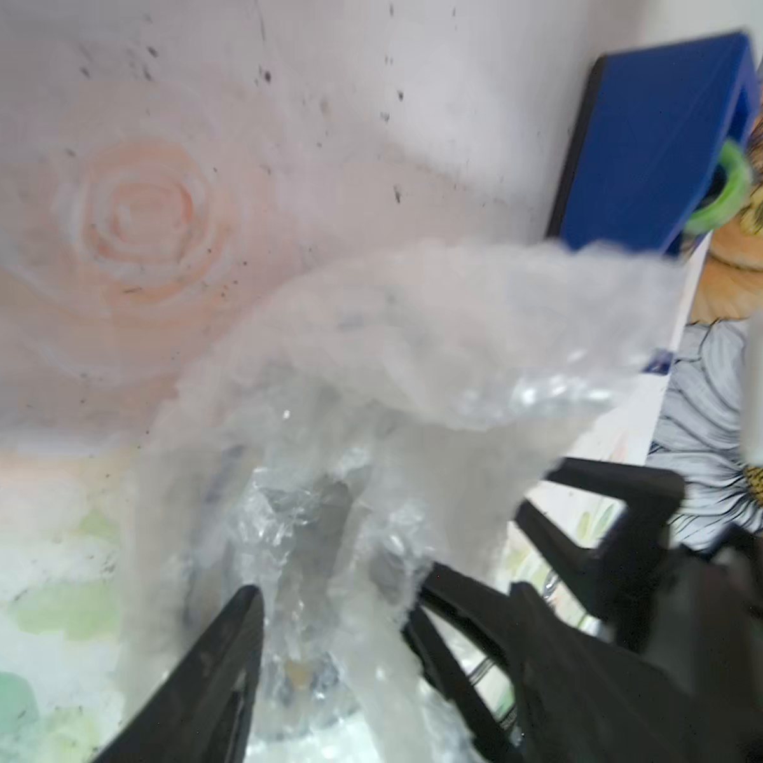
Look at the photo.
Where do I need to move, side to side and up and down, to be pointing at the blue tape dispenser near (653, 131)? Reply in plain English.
Just 4.8 in to the right and 3.6 in up.
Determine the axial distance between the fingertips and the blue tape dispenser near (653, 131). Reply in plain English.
Around 6.4 in to go.
